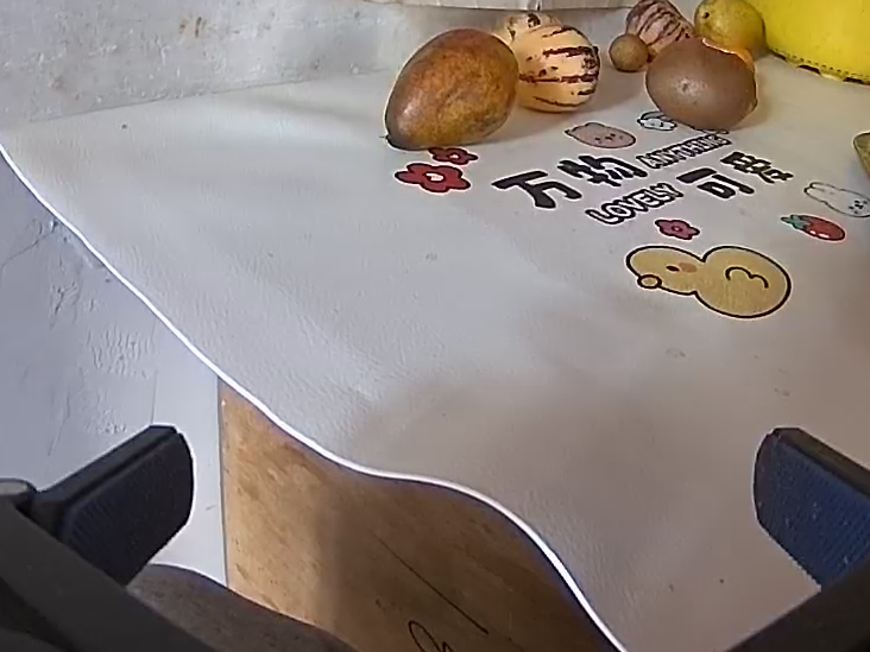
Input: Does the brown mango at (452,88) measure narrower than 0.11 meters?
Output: yep
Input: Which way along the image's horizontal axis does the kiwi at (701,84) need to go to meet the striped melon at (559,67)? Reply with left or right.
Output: left
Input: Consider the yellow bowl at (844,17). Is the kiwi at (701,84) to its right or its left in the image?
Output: left
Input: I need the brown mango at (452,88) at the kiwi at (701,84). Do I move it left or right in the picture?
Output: right
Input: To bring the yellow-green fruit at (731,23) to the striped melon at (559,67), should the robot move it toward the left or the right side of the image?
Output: left
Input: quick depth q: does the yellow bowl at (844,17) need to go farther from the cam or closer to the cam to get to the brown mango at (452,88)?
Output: closer
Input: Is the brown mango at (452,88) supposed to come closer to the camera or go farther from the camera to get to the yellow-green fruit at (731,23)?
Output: farther
